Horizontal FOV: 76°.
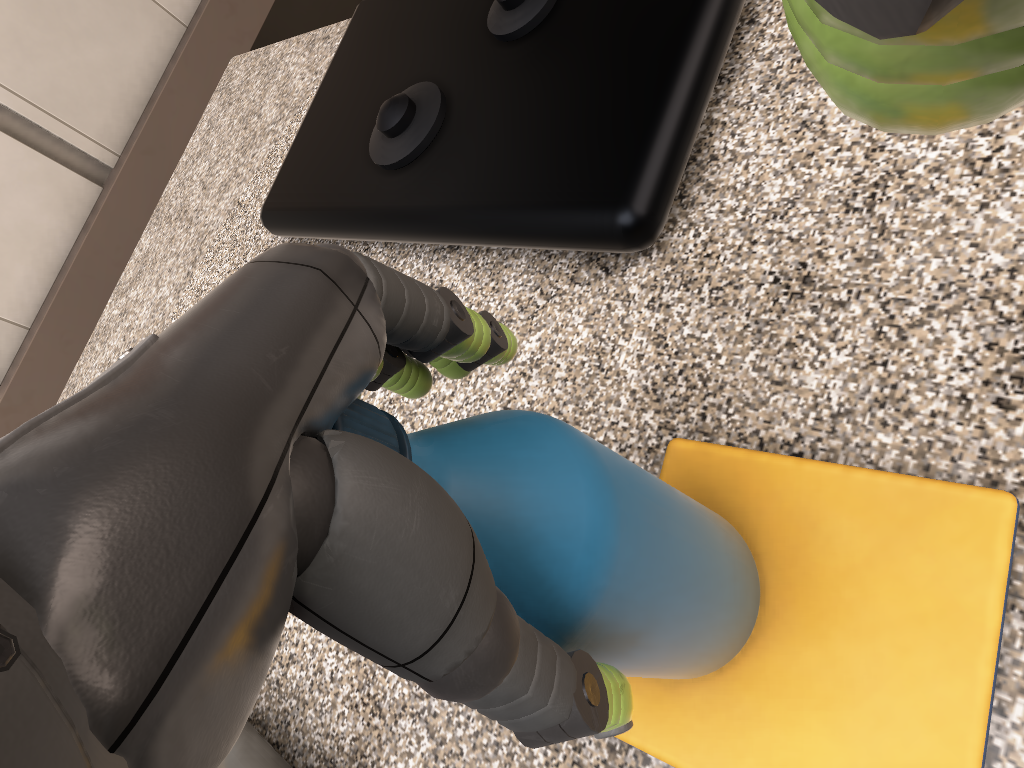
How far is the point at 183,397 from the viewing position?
0.283 feet

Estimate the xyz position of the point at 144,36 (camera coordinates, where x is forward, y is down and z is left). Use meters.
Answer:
(0.935, -0.492, 0.520)

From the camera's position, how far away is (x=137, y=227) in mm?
945

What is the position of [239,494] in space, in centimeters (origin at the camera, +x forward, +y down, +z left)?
(8.1, 1.4, 3.3)

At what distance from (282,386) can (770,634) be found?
221 mm

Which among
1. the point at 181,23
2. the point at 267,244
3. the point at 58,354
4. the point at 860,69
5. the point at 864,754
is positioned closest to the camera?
the point at 860,69

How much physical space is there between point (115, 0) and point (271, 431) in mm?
1094

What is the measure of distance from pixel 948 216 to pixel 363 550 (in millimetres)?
288

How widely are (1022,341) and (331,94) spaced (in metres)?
0.537

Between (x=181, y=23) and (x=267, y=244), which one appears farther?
(x=181, y=23)

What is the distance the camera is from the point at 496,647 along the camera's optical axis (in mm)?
118

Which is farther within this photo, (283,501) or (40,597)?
(283,501)

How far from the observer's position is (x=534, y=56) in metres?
0.425

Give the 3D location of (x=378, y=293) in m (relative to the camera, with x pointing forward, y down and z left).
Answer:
(0.146, -0.020, 0.030)

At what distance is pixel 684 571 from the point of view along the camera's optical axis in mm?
195

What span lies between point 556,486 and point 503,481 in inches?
0.56

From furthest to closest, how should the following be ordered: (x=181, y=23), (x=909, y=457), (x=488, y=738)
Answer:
(x=181, y=23), (x=488, y=738), (x=909, y=457)

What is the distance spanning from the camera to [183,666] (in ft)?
0.225

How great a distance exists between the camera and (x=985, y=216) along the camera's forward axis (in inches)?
10.54

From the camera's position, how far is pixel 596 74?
0.384m

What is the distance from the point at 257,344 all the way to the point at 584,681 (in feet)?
0.317

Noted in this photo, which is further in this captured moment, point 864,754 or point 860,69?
point 864,754

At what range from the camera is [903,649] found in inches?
8.83
